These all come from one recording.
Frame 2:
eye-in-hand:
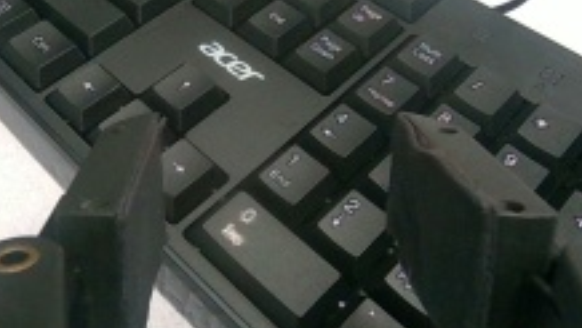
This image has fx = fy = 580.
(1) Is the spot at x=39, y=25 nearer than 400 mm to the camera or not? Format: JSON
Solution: {"result": true}
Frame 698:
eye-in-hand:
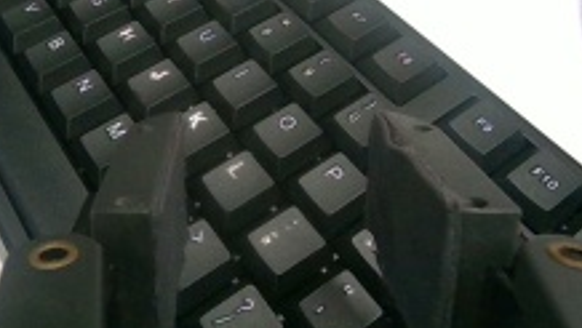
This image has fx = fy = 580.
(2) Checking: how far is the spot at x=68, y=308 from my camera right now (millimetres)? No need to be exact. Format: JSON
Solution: {"result_mm": 60}
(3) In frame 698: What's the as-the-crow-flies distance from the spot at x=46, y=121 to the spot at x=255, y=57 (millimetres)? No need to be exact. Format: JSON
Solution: {"result_mm": 62}
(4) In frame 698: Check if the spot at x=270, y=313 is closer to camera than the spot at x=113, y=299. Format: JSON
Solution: {"result": false}
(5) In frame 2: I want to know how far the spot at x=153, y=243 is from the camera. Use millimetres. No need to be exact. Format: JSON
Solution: {"result_mm": 88}
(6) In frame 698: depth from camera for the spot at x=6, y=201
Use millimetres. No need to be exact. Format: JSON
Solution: {"result_mm": 141}
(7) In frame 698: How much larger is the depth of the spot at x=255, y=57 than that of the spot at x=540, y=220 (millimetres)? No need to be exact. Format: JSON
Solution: {"result_mm": 26}
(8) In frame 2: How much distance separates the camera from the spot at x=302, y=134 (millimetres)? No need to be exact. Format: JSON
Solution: {"result_mm": 158}
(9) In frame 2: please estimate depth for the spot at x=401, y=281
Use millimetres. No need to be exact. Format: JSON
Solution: {"result_mm": 136}
